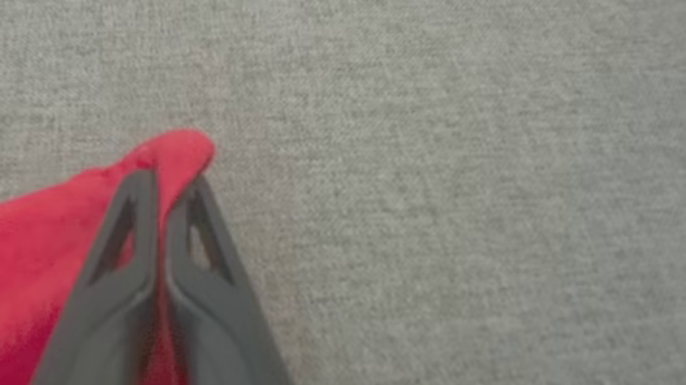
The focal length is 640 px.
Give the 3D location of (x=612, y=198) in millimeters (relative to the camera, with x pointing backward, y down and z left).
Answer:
(-135, 1, -50)

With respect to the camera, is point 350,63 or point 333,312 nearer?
point 333,312

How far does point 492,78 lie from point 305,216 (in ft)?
0.182

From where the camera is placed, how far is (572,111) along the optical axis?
0.479 feet

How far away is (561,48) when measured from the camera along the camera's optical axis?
0.156m

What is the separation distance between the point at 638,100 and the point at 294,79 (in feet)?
0.240

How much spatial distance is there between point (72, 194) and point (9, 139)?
20 millimetres

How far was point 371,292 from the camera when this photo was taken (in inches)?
4.46

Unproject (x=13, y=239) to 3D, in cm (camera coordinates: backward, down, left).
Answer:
(-10.1, 0.8, 5.6)

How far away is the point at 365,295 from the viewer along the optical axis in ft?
0.370

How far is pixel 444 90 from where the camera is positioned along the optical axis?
5.60 inches

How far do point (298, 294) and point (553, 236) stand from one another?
49 millimetres

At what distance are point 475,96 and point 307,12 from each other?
4.1cm

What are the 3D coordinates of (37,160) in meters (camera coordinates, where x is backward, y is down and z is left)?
(-0.112, -0.006, 0.057)

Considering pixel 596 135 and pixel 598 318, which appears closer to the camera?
pixel 598 318

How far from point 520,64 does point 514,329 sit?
0.205 feet

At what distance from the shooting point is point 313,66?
139mm

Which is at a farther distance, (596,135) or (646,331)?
(596,135)

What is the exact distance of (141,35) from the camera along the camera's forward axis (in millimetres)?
135

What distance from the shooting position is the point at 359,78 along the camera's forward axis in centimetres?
13.9

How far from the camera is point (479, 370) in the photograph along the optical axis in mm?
111
